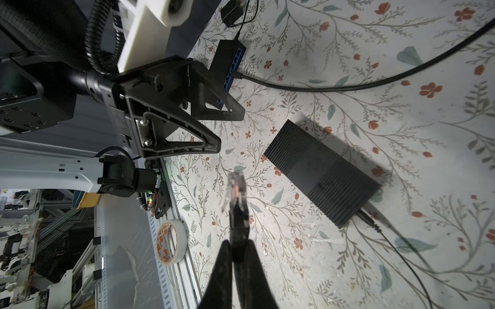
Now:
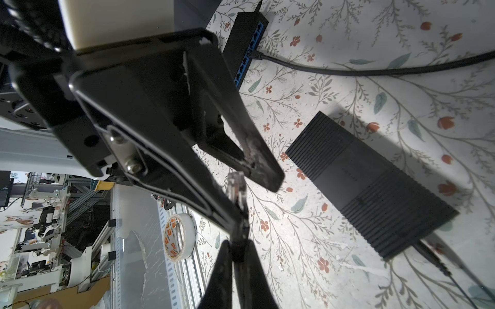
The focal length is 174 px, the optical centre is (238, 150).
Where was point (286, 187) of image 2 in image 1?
[266, 183]
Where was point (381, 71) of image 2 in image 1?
[331, 88]
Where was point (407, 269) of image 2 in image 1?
[356, 234]
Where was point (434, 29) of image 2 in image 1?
[362, 59]
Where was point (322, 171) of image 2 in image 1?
[292, 166]
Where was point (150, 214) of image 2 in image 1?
[140, 225]
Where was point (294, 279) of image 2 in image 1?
[276, 260]
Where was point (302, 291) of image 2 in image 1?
[283, 269]
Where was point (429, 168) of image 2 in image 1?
[365, 157]
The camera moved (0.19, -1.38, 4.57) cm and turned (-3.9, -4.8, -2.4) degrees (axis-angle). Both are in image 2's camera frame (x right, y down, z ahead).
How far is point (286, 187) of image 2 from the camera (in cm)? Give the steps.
In image 1: (266, 183)
Lens distortion: small
Without the rotation = (266, 183) rotated by (3.9, 4.8, 2.4) degrees = (280, 173)
Shift in y = 173 - 187 = -14 px
Pixels from centre = 173 - 150 = 23 px
Depth = (focal length · move down - pixels from centre · move ahead) / shift = (174 · (-1.38) - 23 · 4.57) / (-14) = (-240.12 - 105.11) / (-14) = -345.23 / (-14) = 24.7 cm
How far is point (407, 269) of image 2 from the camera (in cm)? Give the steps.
In image 1: (356, 234)
Lens distortion: small, but non-square pixels can throw off triangulation
Estimated depth ≈ 16.1 cm
